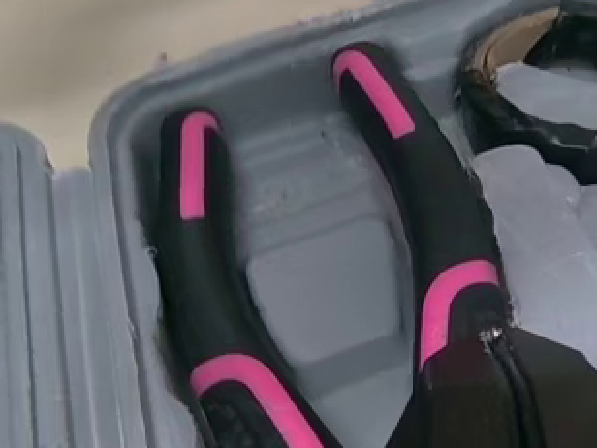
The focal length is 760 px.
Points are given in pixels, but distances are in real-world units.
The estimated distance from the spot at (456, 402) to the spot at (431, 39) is 0.104 m.
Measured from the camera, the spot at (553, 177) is 0.132 m away.
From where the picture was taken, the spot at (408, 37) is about 0.159 m away.
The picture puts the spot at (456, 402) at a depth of 0.072 m.
